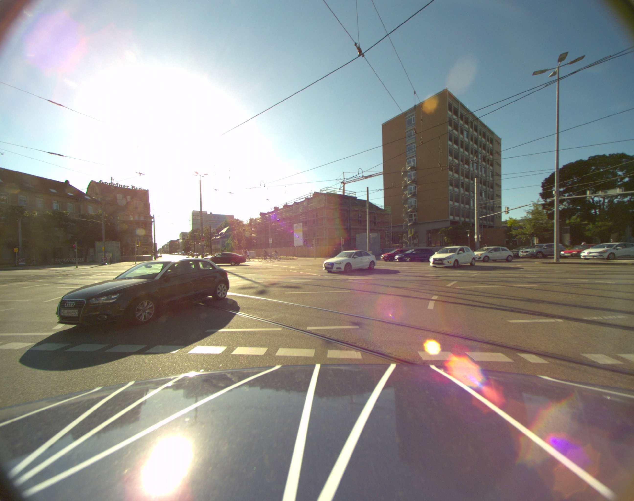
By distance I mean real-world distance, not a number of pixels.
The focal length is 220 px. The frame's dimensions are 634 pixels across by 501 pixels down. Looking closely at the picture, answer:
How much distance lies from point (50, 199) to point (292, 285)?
235 ft

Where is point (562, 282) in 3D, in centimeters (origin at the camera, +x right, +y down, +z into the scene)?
(1044, 125, 949)

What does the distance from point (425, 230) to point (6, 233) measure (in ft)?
271

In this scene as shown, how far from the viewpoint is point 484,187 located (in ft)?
224

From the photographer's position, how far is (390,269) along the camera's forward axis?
1675 cm

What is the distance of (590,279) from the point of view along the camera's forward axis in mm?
9847

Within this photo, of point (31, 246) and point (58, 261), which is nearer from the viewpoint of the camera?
point (58, 261)

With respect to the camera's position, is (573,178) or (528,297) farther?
(573,178)

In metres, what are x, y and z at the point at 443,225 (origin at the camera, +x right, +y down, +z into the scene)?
(30.20, -6.72, 53.86)

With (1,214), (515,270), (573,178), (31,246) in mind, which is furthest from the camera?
(573,178)

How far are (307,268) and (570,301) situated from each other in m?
15.2

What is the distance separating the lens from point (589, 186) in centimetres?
4466

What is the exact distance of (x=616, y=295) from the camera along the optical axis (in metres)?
7.05

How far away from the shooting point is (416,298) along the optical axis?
23.5 ft

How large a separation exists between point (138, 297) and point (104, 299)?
53cm

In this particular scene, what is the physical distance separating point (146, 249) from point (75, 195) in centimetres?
2156

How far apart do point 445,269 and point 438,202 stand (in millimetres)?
45753

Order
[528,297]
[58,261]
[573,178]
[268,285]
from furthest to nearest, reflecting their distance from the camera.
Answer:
[573,178]
[58,261]
[268,285]
[528,297]

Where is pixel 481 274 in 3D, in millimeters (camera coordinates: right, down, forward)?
(9099, 1212, 12369)

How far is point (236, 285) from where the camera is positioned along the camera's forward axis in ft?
35.6

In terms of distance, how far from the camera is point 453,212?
54.8 metres

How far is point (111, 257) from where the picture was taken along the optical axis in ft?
143
